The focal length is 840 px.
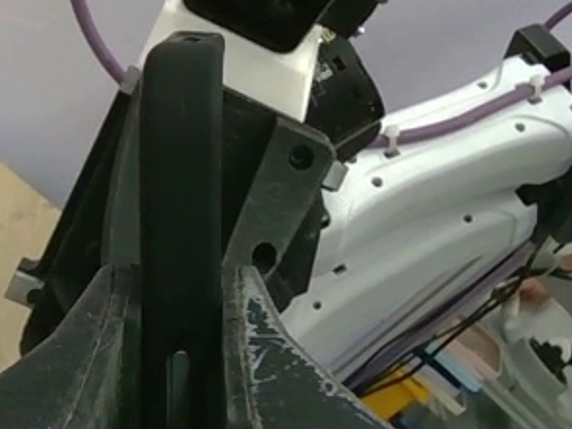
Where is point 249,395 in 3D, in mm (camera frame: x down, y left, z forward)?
(18, 4, 88)

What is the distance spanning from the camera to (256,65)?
26.9cm

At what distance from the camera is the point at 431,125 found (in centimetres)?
45.5

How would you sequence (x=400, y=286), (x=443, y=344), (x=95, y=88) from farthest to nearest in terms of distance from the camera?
1. (x=443, y=344)
2. (x=95, y=88)
3. (x=400, y=286)

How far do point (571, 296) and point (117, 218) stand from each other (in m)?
0.782

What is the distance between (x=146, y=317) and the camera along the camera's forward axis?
0.119m

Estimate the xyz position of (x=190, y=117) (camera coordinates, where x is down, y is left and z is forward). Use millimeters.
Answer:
(-14, 13, 115)

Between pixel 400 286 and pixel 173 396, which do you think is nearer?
pixel 173 396

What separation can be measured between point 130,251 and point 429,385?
2.424 ft

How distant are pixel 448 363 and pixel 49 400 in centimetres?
86.1

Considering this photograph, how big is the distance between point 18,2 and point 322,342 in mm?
409

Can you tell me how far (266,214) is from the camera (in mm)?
251

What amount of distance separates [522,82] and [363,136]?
152mm

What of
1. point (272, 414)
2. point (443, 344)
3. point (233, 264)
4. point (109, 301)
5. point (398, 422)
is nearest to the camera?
point (272, 414)

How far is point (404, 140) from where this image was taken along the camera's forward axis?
0.446 meters

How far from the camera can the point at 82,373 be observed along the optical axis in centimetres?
9.4

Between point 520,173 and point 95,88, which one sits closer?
point 520,173

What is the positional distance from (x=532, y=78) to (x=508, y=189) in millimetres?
66

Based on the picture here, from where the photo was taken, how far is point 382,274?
20.33 inches

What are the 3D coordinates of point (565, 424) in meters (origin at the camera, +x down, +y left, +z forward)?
(0.368, -0.492, 1.548)

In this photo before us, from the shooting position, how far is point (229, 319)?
0.372 ft

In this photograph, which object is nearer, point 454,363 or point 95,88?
point 95,88

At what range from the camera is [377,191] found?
42.8cm
